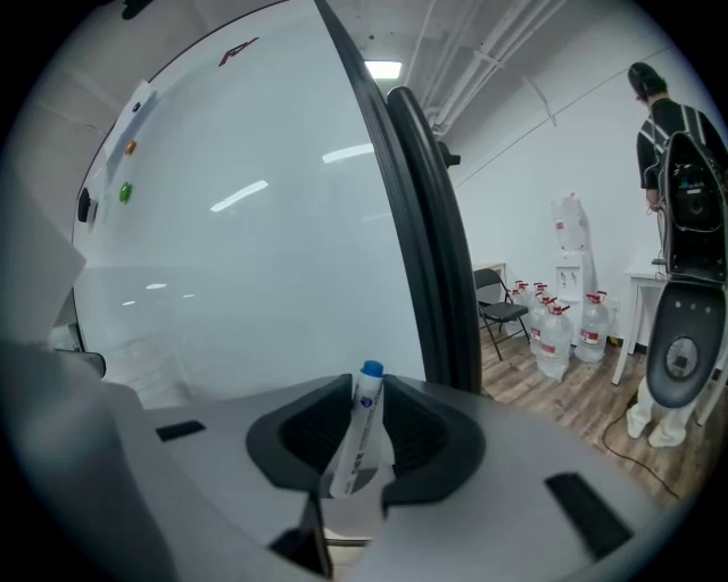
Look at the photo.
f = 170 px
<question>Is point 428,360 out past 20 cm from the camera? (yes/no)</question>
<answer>no</answer>
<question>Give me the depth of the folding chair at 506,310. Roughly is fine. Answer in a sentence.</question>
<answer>The distance from the camera to the folding chair at 506,310 is 137 cm.</answer>
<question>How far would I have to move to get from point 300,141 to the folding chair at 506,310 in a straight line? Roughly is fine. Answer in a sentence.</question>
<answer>The direct distance between point 300,141 and the folding chair at 506,310 works out to 190 cm.</answer>
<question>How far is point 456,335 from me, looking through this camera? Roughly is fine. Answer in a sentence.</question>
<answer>Seen from the camera, point 456,335 lies at a depth of 10 cm.</answer>
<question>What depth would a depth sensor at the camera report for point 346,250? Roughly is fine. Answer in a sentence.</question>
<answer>In camera coordinates, point 346,250 has a depth of 10 cm.</answer>
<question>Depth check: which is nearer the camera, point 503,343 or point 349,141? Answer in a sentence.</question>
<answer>Between point 503,343 and point 349,141, the one more in the foreground is point 349,141.</answer>
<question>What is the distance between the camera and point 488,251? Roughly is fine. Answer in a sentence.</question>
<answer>Along the camera's viewing axis, point 488,251 is 228 cm out.</answer>
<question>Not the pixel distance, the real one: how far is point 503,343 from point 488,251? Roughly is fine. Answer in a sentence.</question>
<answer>The straight-line distance between point 503,343 and point 488,251 is 142 cm.</answer>
